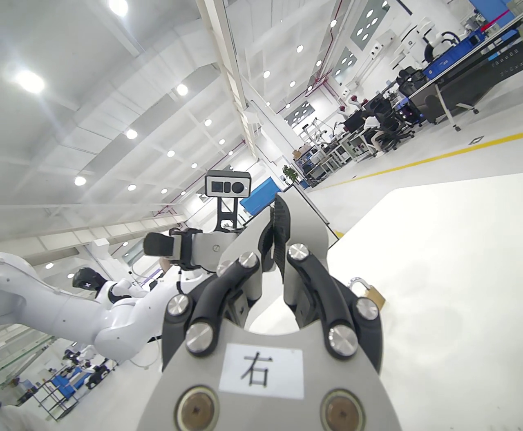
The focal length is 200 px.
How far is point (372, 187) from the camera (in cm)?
288.1
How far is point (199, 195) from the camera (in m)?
6.10
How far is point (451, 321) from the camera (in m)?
0.19
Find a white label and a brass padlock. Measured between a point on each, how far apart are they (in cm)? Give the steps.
White label: at (253, 370), depth ≈ 5.2 cm
Brass padlock: at (374, 292), depth ≈ 28.3 cm
Gap across the image ≈ 19.3 cm
Depth gap = 28.3 - 5.2 = 23.1 cm
Distance = √(gap across the image² + depth gap²) = √(19.3² + 23.1²) = 30.1 cm
